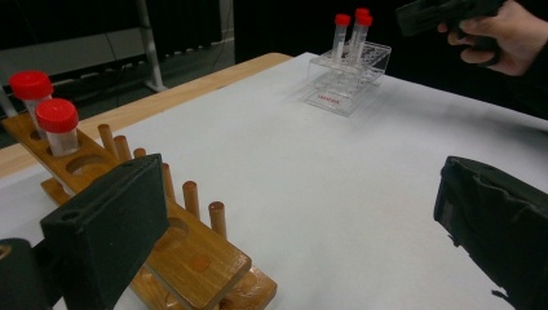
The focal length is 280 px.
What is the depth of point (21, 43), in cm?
151.1
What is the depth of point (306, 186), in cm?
31.0
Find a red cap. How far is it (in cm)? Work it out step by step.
Position in the image: (56, 110)
Endpoints: (57, 98), (57, 132)
Size in the image = 132 − 98 = 34 px
True size ≈ 2.2 cm
Depth = focal length × true size ÷ size in the image = 280 × 2.2 ÷ 34 = 18.1 cm
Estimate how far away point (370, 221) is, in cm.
27.4
